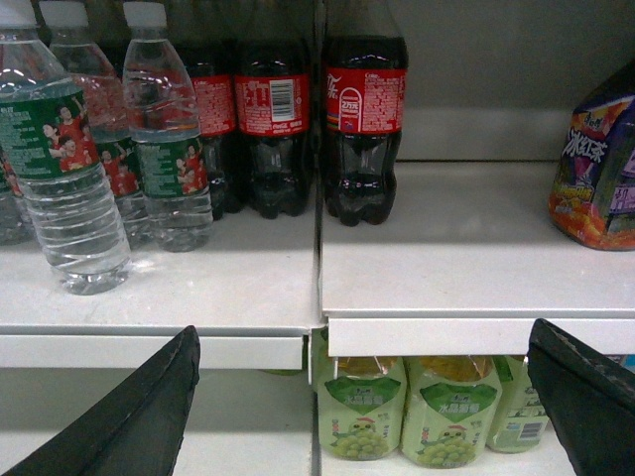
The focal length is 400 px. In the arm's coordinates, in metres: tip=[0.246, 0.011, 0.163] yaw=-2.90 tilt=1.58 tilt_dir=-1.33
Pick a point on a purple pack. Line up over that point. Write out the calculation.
Purple pack: pixel (600, 169)
Where the gripper would land: below the image
Gap right in the image ≈ 0.242 m
Gap up in the image ≈ 0.279 m
Image right, in the arm's axes = (cos(yaw), sin(yaw)) = (cos(-2.90), sin(-2.90)) = (-0.971, -0.239)
Image up, in the arm's axes = (-sin(yaw), cos(yaw)) = (0.239, -0.971)
Move = gap right * image right + gap up * image up = 0.242 * (-0.971, -0.239) + 0.279 * (0.239, -0.971) = (-0.168, -0.329) m
Target = tip + move = (0.246, 0.011) + (-0.168, -0.329) = (0.078, -0.318) m
Length of the move = sqrt((-0.168)^2 + (-0.329)^2) = 0.369 m
Already lined up (within 0.02 m)? 0.369 >= 0.02, so no
